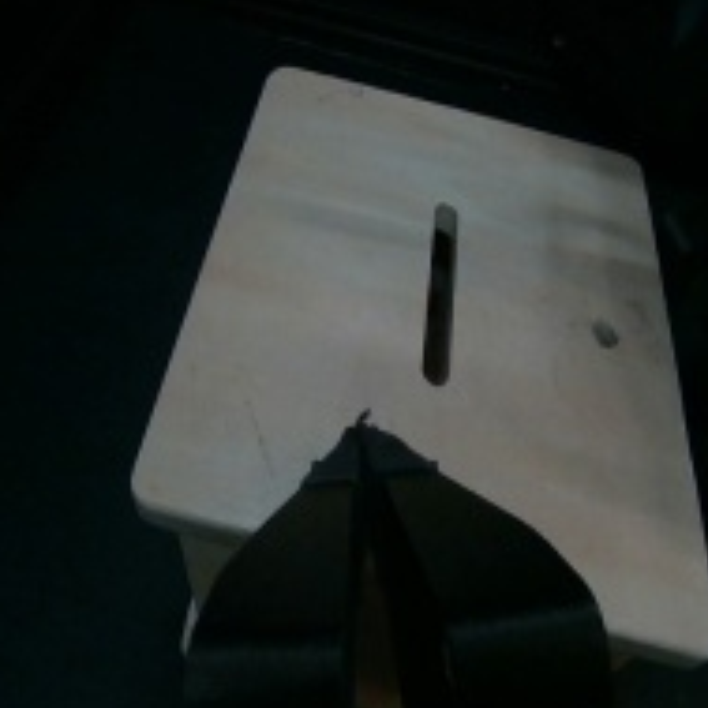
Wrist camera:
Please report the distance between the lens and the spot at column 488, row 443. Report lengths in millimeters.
147 mm
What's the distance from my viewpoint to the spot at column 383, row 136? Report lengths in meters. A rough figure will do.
0.20 m
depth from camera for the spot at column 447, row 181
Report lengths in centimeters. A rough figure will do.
19 cm
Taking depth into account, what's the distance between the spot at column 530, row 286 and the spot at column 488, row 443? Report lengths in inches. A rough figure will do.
2 in
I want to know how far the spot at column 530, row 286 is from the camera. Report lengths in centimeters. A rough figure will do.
17 cm
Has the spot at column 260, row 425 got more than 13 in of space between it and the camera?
No
